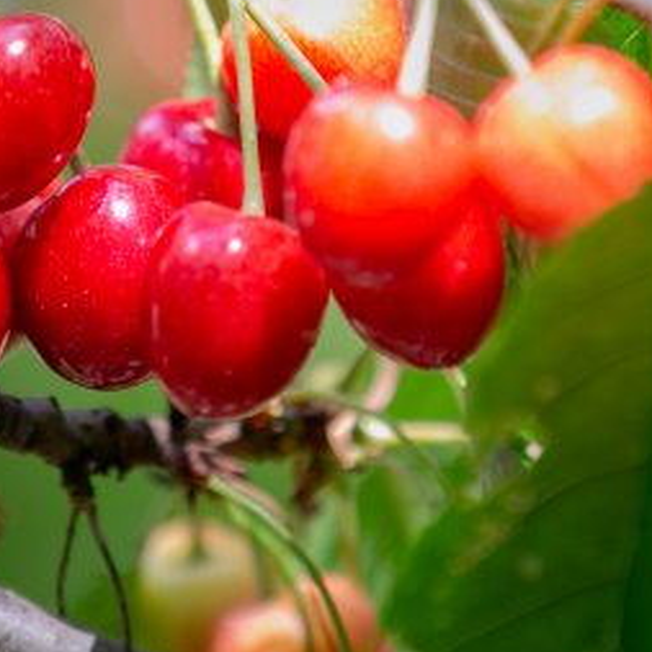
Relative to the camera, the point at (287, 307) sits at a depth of 308 millimetres.
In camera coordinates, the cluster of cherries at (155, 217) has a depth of 331 millimetres.
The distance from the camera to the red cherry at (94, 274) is 328 millimetres.
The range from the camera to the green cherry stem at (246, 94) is 315 millimetres.
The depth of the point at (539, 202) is 284 millimetres.
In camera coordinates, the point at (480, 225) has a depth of 298 millimetres.
